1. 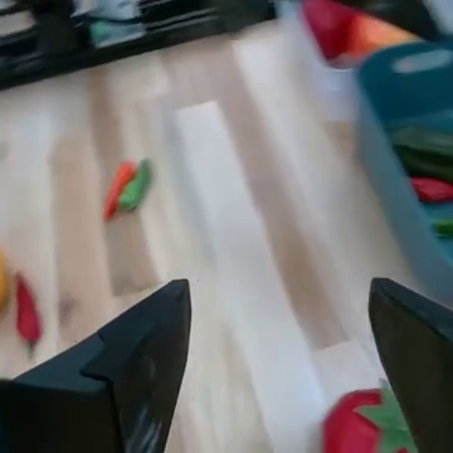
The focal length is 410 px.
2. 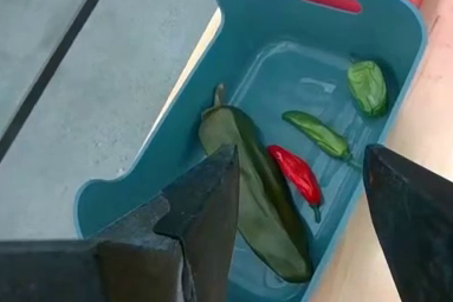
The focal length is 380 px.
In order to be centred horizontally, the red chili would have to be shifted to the left.
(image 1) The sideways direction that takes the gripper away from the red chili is right.
